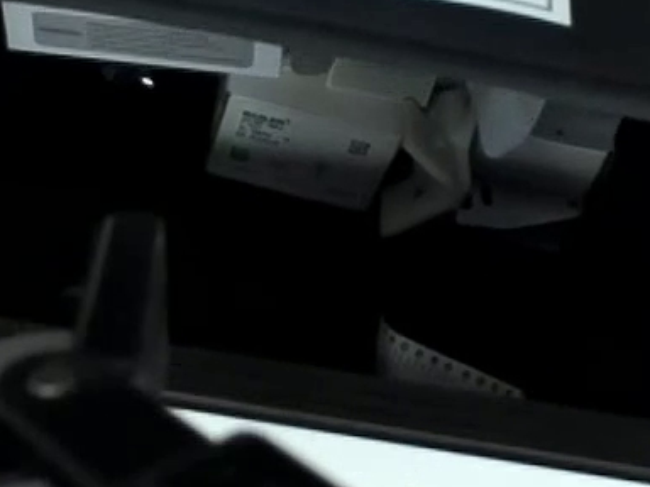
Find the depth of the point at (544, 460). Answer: 349 mm
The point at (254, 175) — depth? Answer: 645 mm
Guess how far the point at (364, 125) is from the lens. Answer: 610 mm
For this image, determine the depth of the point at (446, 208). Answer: 624 mm
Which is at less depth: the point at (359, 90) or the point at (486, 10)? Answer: the point at (486, 10)
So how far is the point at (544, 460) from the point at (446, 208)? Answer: 286 mm
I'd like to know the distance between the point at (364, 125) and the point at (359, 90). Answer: 24 mm
